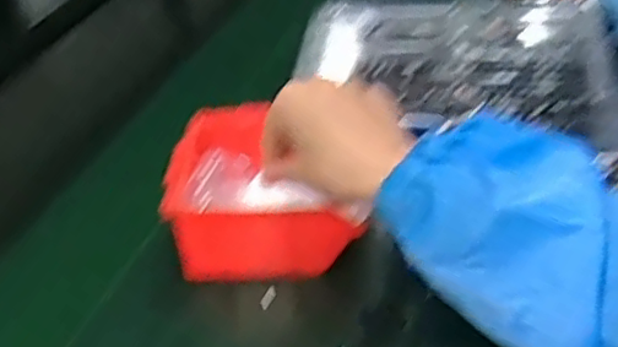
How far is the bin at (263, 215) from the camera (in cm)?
54.0
